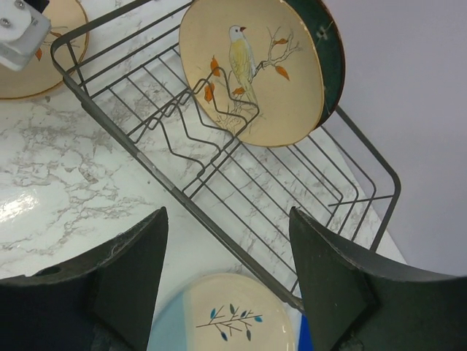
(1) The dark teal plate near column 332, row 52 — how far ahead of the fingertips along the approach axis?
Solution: approximately 7.9 in
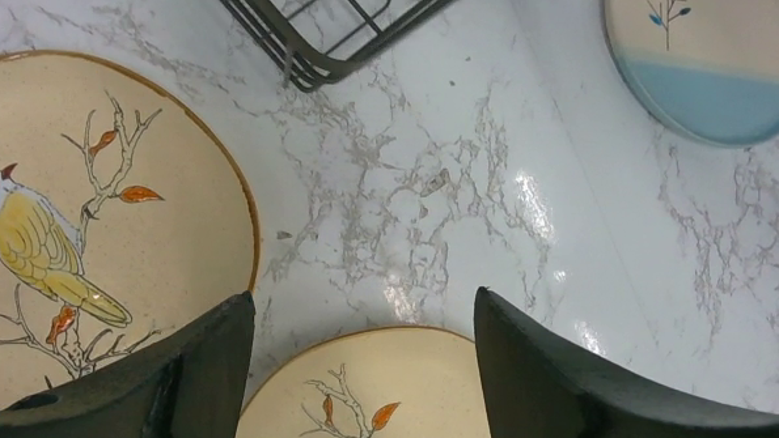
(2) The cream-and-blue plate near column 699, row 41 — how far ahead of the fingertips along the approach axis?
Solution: approximately 11.7 in
